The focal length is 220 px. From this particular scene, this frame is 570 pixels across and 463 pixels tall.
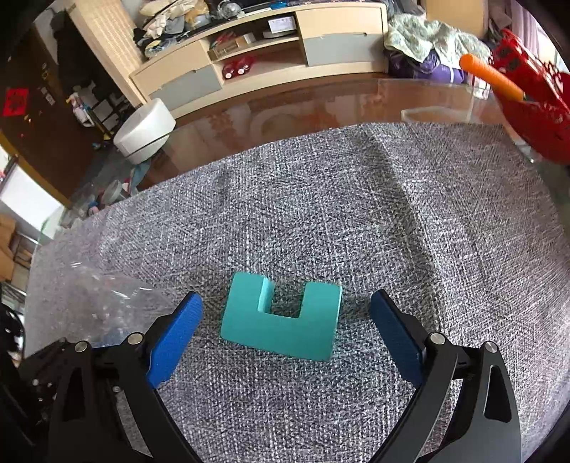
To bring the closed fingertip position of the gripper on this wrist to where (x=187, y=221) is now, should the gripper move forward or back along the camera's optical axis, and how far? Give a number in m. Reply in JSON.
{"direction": "forward", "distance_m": 0.043}

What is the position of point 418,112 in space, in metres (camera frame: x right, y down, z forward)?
(0.147, -0.134, 0.181)

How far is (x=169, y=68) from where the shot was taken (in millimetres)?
843

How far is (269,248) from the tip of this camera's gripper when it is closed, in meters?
0.032

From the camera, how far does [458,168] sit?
0.136 meters

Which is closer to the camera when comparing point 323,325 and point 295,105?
point 323,325

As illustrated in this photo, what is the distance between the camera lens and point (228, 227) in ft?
0.520

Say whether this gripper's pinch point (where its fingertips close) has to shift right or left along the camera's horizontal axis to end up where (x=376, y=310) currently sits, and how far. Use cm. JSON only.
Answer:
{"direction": "right", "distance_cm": 4.5}

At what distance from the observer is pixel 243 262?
0.469ft

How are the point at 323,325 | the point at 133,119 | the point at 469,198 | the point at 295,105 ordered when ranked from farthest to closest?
the point at 133,119 > the point at 295,105 > the point at 469,198 > the point at 323,325

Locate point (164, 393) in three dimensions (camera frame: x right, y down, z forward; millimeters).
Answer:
(-87, 114, 109)

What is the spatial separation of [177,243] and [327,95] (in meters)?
0.234

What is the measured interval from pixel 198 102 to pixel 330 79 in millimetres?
780

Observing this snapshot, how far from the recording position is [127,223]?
0.639 ft

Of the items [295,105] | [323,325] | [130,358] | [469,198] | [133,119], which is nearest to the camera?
[130,358]

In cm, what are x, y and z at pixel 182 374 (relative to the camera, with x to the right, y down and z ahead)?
(-7.0, 9.5, 11.5)

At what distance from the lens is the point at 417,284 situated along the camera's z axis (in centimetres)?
10.9

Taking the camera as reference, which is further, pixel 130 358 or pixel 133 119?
pixel 133 119

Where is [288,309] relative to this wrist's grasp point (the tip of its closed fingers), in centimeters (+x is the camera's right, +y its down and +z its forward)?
(0.1, 0.7, -0.7)

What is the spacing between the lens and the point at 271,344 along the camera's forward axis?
9.7 centimetres

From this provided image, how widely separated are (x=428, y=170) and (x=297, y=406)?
0.610 feet

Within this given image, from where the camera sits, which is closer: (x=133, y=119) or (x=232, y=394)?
(x=232, y=394)

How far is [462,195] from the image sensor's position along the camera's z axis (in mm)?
125

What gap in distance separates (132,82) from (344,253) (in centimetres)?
149.8

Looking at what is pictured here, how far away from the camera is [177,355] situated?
0.262 ft

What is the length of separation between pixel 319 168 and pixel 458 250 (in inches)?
4.72

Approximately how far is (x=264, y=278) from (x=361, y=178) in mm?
101
